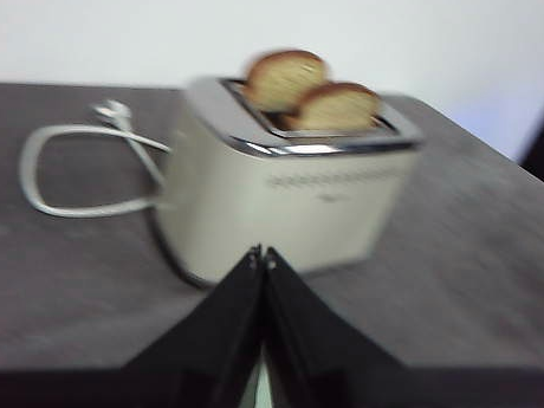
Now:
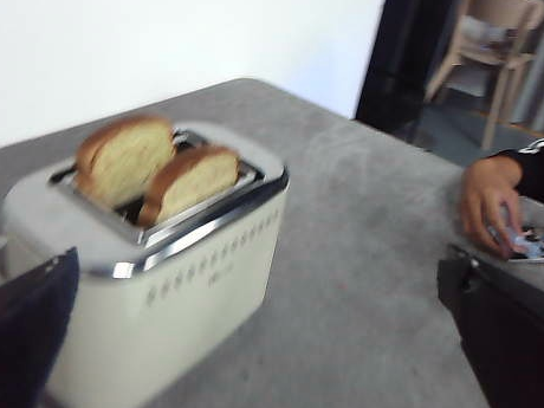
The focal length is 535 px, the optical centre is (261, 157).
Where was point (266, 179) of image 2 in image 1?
[398, 138]
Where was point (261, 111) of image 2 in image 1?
[413, 124]
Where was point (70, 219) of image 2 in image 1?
[227, 106]
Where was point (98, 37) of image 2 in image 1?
[285, 16]
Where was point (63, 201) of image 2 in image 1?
[225, 94]
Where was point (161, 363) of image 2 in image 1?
hidden
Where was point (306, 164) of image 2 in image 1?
[443, 177]
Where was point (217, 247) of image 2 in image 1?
[332, 169]
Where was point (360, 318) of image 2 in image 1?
[452, 307]
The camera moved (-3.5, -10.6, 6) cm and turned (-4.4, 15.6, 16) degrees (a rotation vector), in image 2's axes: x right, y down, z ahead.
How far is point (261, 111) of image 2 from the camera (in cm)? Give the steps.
Same point in image 1: (413, 124)
Lens distortion: small
Corrected for the turn = (413, 124) rotated by (4.4, -15.6, -16) degrees = (246, 65)
Parallax in y = 65 - 111 = -46 px
Pixels from centre = 65 - 157 = -92 px
Depth = (focal length × move down - pixels from centre × move ahead) / parallax = (535 × (-10.6) - (-92) × 6) / (-46) = (-5671 - (-552)) / (-46) = -5119 / (-46) = 111.3 cm
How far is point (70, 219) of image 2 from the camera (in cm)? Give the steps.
Same point in image 1: (227, 106)
Lens distortion: small
Corrected for the turn = (227, 106) rotated by (4.4, -15.6, -16) degrees = (55, 94)
Parallax in y = 94 - 219 = -125 px
Pixels from centre = 94 - 157 = -63 px
Depth = (focal length × move down - pixels from centre × move ahead) / parallax = (535 × (-10.6) - (-63) × 6) / (-125) = (-5671 - (-378)) / (-125) = -5293 / (-125) = 42.3 cm
